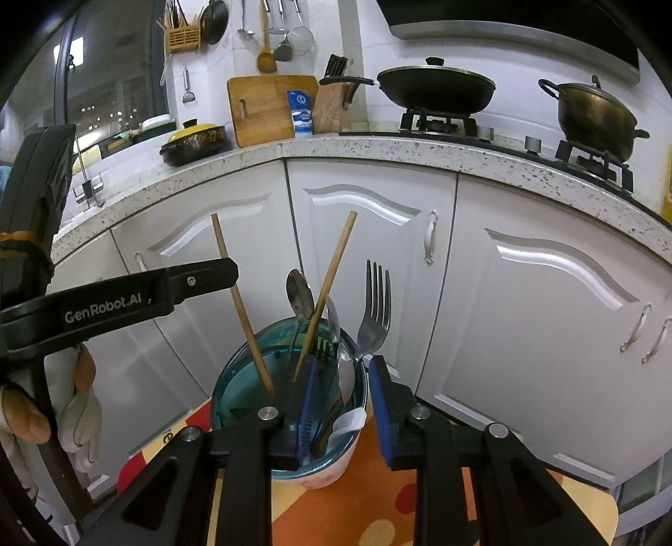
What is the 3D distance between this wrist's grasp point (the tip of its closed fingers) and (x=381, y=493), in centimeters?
18.3

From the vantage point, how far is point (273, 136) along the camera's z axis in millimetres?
800

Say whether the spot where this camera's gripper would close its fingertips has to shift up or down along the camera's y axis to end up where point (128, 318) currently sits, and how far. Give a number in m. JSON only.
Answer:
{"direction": "up", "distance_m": 0.029}

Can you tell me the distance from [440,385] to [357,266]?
0.404 meters

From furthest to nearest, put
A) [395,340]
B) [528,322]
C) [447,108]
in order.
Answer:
[395,340] → [447,108] → [528,322]

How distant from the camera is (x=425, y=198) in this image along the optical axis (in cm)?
42.5

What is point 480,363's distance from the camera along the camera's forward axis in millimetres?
519

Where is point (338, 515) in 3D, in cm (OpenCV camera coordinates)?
(0.1, 21.5, 18.9)

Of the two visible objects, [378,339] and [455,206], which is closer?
[378,339]

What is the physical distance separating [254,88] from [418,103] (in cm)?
58.6

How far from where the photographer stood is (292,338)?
212 mm

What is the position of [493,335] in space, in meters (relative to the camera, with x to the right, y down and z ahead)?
(0.320, 0.076, 0.462)

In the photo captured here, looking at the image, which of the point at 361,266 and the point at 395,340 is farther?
the point at 395,340

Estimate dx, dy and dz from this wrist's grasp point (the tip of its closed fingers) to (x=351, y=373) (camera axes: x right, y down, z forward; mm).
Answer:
(8, 12, 33)

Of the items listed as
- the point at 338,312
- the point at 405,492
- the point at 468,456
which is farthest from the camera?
the point at 338,312

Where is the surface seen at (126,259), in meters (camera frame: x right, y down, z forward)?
(-0.446, -0.082, 0.406)

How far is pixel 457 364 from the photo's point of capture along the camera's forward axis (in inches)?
22.67

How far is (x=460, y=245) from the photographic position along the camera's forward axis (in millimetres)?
428

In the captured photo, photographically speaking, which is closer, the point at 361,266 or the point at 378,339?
the point at 378,339

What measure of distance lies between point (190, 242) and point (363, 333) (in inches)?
20.45

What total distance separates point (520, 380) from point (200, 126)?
3.871 feet

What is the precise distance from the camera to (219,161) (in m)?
0.463

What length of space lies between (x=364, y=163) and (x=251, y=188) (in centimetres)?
29.3

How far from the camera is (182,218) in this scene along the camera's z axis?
477 millimetres

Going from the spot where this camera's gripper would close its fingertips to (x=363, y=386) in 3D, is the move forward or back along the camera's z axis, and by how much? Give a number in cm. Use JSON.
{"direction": "forward", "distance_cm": 3.6}

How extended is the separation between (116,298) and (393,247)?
52.3 cm

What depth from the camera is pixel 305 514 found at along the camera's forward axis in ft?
0.626
